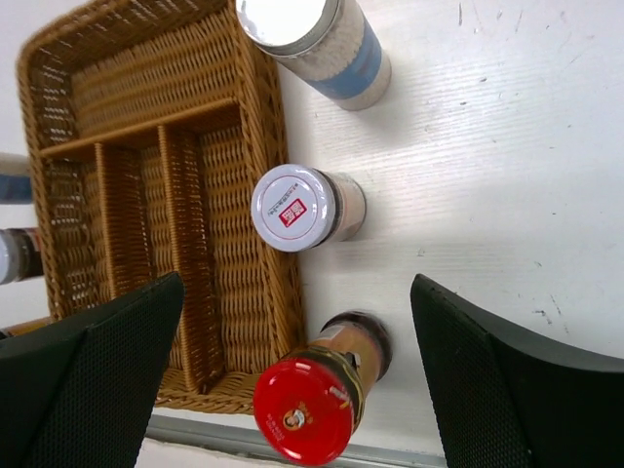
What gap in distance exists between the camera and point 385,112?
1.072ft

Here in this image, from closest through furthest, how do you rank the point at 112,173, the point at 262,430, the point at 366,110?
the point at 262,430 → the point at 366,110 → the point at 112,173

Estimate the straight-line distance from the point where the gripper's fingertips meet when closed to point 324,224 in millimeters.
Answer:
112

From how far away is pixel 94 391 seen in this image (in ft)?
0.297

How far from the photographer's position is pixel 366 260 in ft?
1.128

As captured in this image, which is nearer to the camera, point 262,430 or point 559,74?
point 262,430

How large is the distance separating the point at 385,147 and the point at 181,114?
0.181 m

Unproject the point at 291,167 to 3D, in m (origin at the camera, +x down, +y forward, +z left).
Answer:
(-0.050, 0.262, 0.015)

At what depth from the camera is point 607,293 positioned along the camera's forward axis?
10.86 inches

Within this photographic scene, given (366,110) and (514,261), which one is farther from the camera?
(366,110)

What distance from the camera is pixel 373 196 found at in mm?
337

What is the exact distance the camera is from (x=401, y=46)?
31.7 cm

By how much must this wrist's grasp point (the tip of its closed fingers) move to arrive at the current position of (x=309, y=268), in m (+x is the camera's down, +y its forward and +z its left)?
(0.011, 0.216, -0.004)

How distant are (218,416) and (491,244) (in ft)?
1.102

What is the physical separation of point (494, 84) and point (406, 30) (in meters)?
0.086

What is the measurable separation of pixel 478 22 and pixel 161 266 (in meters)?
0.384

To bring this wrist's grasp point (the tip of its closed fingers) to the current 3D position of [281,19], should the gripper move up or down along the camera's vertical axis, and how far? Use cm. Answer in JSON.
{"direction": "up", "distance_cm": 13.2}

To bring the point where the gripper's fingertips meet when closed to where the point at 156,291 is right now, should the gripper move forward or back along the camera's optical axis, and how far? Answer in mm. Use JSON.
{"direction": "back", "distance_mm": 23}

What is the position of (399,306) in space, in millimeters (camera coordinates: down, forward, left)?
(59, 336, -76)

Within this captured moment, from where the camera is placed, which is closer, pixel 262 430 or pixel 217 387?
pixel 262 430

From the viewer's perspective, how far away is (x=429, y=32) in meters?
0.308

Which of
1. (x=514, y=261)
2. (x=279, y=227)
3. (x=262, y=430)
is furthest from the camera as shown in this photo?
(x=514, y=261)

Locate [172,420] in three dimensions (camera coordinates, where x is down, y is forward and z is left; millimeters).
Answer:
(215, 450, 166)

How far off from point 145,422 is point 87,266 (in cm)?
40.4

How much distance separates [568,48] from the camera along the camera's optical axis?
0.273 m

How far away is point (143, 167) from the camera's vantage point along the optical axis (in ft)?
1.400

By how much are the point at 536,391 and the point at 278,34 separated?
199 mm
